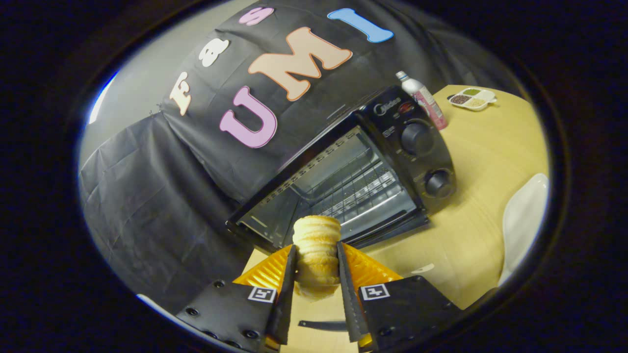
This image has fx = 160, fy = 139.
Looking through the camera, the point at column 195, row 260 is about 0.573 meters away.
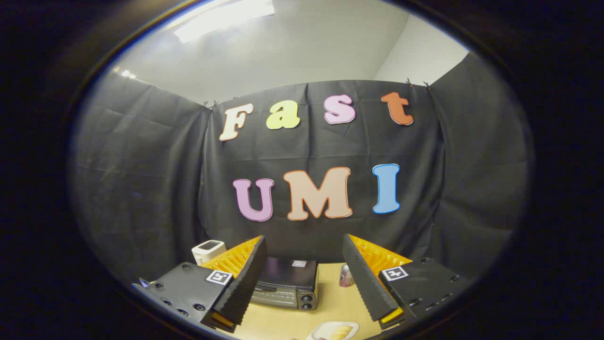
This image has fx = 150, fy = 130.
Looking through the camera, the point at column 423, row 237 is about 0.704 meters away.
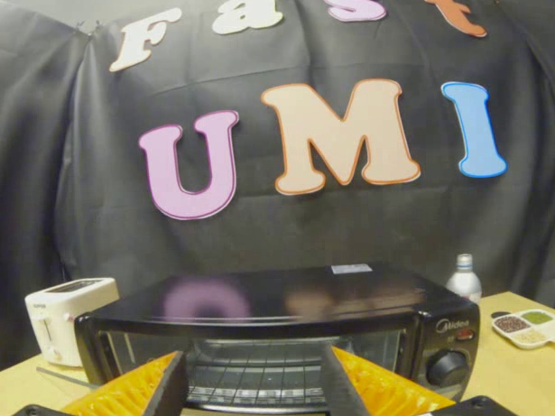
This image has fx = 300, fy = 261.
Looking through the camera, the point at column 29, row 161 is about 0.712 meters away.
